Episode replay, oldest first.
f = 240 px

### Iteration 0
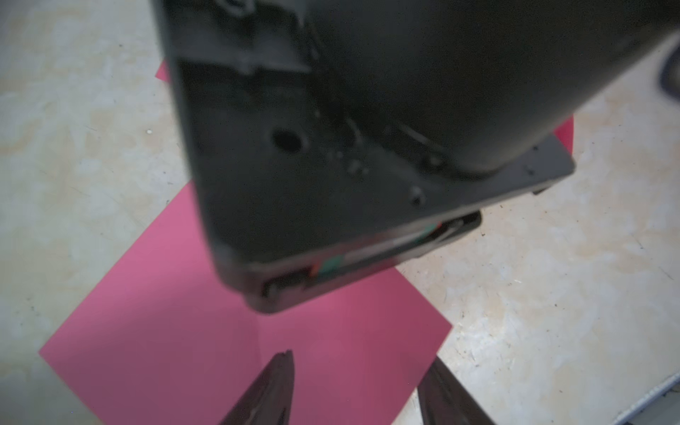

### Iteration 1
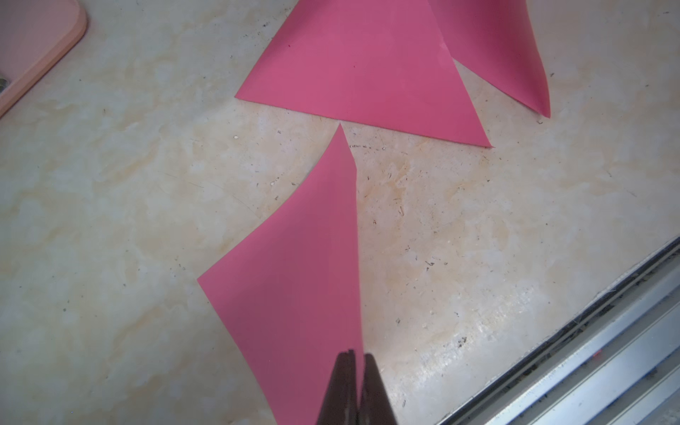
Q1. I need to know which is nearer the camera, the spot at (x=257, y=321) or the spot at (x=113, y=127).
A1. the spot at (x=257, y=321)

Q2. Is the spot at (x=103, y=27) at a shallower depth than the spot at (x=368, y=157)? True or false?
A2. false

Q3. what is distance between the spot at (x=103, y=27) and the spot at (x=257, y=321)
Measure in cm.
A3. around 35.3 cm

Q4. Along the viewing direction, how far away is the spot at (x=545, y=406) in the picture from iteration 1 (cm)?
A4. around 17.7 cm

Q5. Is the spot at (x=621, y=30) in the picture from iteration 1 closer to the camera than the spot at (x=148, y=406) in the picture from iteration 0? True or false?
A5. false

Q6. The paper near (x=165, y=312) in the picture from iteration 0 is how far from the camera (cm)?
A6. around 13.9 cm

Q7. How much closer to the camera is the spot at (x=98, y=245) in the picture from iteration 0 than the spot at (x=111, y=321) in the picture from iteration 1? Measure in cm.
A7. 5.5 cm

